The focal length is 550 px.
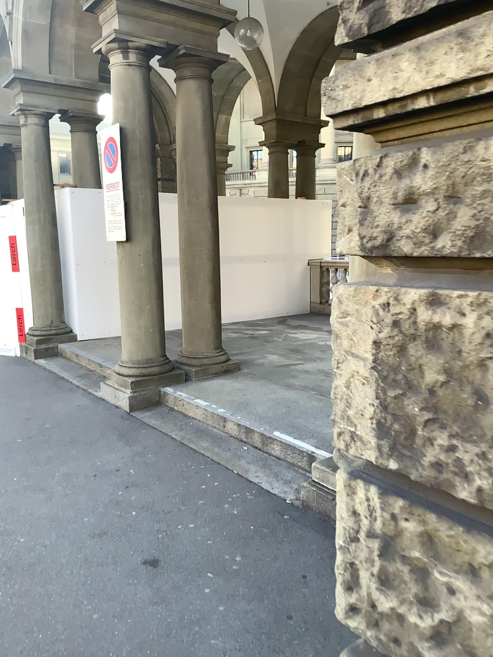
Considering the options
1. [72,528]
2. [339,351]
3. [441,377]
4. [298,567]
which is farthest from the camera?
[72,528]

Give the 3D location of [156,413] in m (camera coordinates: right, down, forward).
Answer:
(-0.80, 0.83, 4.91)

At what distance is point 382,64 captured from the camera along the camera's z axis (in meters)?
1.21

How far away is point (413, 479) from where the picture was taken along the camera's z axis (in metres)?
1.30

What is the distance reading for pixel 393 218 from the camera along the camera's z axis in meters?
1.26

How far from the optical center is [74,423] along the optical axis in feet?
15.3

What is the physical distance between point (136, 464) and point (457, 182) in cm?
318

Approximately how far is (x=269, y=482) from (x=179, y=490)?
561 mm

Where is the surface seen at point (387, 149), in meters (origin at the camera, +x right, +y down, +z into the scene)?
(0.34, -0.41, 1.29)

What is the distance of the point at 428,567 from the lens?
128cm

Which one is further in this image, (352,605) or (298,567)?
(298,567)

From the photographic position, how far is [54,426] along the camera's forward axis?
15.2 ft

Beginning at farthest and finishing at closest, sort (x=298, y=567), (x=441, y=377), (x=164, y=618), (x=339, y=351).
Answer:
(x=298, y=567) → (x=164, y=618) → (x=339, y=351) → (x=441, y=377)

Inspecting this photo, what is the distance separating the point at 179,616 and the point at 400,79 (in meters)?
2.10

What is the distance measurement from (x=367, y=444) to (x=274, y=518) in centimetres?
178

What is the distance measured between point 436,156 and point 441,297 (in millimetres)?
299

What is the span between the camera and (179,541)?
9.09 feet

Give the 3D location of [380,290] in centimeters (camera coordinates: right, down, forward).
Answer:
(32, -8, 131)

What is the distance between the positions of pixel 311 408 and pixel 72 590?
2.30m

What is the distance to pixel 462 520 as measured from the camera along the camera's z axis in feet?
3.94

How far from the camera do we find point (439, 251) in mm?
1163

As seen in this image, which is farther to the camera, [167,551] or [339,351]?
[167,551]
